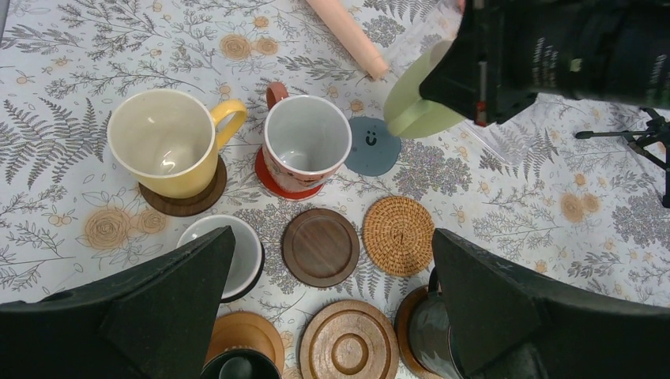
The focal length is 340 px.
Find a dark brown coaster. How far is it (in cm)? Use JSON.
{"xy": [321, 245], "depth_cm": 38.8}
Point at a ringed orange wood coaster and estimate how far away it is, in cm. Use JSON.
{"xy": [350, 343], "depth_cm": 36.5}
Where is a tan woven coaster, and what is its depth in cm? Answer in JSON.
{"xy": [398, 227], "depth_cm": 41.9}
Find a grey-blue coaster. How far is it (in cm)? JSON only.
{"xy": [375, 145], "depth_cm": 45.0}
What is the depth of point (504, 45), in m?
0.216
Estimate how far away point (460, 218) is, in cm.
45.3
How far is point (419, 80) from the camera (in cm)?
32.9
